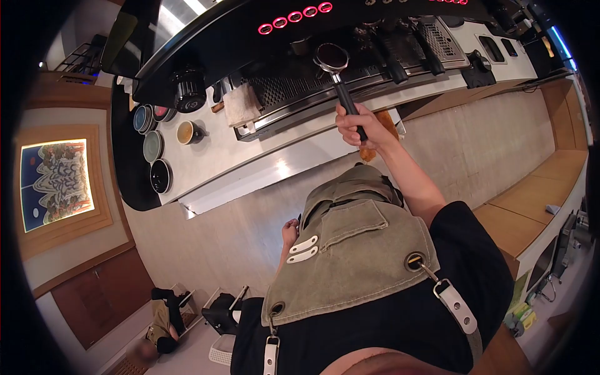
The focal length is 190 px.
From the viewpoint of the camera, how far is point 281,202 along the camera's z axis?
60.24 inches

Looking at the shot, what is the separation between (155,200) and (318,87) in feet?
2.79

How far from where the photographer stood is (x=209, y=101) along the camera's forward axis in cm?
56.5

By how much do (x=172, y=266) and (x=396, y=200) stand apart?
2.65m

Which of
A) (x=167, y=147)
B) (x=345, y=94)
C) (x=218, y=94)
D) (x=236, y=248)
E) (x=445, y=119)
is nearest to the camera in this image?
(x=345, y=94)

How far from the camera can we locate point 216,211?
164.0 cm

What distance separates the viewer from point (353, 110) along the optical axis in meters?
0.36

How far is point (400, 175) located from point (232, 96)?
1.447 feet

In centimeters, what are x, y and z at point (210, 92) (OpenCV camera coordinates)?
(-34.6, -34.3, 55.7)

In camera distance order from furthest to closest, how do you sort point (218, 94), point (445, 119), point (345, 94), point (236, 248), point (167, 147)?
point (236, 248) → point (445, 119) → point (167, 147) → point (218, 94) → point (345, 94)

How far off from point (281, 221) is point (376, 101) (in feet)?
4.06

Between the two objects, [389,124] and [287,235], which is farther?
[287,235]

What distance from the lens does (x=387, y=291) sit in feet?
0.58

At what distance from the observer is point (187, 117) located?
609 mm

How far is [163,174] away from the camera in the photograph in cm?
64.9

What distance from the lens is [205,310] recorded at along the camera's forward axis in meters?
1.35

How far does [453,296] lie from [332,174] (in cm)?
132.3

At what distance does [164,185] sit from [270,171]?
18.84 inches

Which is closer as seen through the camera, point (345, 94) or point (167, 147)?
point (345, 94)

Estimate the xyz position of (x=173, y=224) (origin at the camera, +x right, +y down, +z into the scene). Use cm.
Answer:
(-153.4, 41.0, 177.3)

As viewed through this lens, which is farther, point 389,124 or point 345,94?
point 389,124

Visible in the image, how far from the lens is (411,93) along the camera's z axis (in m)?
0.49

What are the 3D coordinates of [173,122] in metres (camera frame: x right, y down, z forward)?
(-0.560, -0.276, 0.621)
